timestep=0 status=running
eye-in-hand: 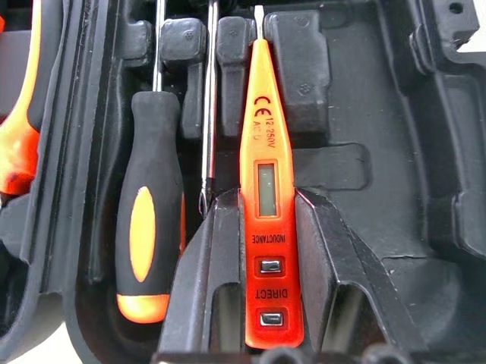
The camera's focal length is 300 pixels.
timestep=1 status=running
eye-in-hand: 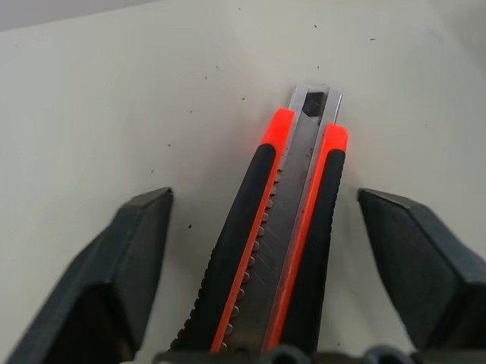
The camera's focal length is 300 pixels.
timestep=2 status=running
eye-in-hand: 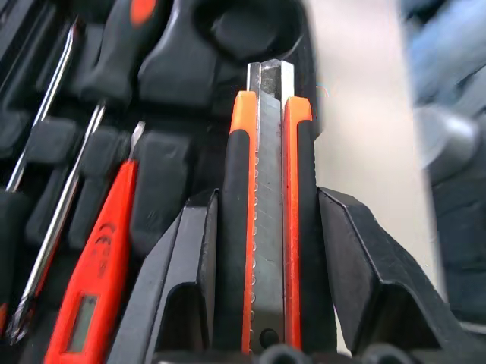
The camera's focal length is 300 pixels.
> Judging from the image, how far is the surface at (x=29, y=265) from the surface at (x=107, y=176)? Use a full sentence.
Measured in 3D, the distance from the surface at (x=29, y=265) to the surface at (x=107, y=176) is 4.3 centimeters.
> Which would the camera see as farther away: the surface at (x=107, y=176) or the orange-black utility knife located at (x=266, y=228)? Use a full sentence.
Comparing the orange-black utility knife located at (x=266, y=228) and the surface at (x=107, y=176), the more distant object is the surface at (x=107, y=176).
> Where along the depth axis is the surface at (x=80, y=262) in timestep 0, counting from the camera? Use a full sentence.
The surface at (x=80, y=262) in timestep 0 has a depth from the camera of 10.1 centimeters.
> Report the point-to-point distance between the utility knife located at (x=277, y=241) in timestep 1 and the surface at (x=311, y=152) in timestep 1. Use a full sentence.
The distance of the utility knife located at (x=277, y=241) in timestep 1 from the surface at (x=311, y=152) in timestep 1 is about 3.3 centimeters.
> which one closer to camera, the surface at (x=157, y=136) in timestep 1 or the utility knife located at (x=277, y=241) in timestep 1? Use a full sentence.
Between the surface at (x=157, y=136) in timestep 1 and the utility knife located at (x=277, y=241) in timestep 1, the one that comes first in depth is the utility knife located at (x=277, y=241) in timestep 1.
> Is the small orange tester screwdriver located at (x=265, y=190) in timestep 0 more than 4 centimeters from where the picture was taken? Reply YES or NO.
YES
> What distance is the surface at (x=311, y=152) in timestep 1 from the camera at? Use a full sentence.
The range from the camera to the surface at (x=311, y=152) in timestep 1 is 10.0 centimeters.
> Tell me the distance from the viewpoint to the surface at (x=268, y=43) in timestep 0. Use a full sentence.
By my estimate, the surface at (x=268, y=43) in timestep 0 is 11.7 centimeters from the camera.
